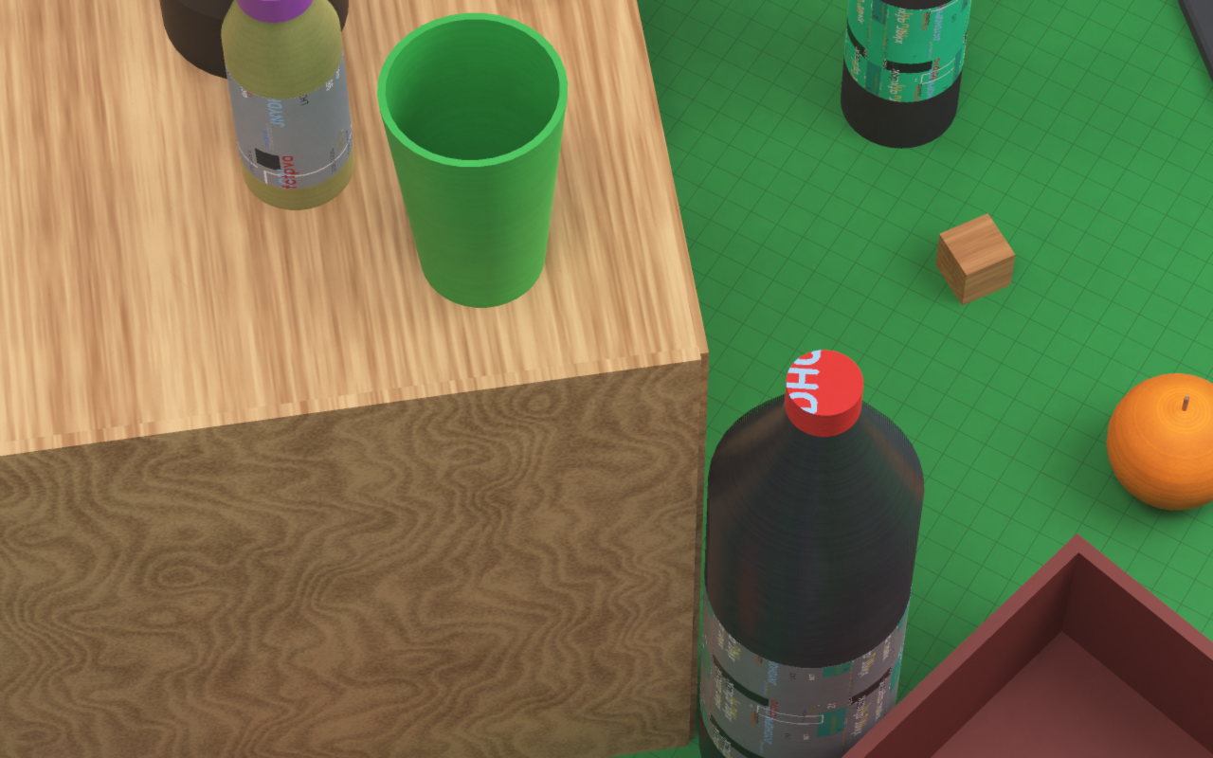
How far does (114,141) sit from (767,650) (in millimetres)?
342

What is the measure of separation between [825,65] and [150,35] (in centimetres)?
50.3

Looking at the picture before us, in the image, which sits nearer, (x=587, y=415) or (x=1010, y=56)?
(x=587, y=415)

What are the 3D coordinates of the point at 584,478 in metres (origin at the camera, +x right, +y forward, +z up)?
(-0.009, 1.473, -0.040)

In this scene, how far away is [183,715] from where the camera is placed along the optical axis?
1.590 m

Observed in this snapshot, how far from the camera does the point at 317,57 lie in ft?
4.512

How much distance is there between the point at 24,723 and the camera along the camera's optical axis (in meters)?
1.573

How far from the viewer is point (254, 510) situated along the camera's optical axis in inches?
57.19

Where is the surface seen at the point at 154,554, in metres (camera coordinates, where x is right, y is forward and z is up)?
(-0.180, 1.470, -0.070)

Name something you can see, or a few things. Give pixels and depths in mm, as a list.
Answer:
- cup [476,115]: 1402 mm

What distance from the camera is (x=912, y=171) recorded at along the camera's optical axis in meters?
1.863

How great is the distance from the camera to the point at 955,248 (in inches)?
71.07

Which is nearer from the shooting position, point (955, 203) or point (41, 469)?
point (41, 469)

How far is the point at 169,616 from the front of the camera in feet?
4.968

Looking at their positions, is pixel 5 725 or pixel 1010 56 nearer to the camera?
pixel 5 725

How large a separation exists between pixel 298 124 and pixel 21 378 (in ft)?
0.472

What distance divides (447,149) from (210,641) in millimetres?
256

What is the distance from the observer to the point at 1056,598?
1678mm
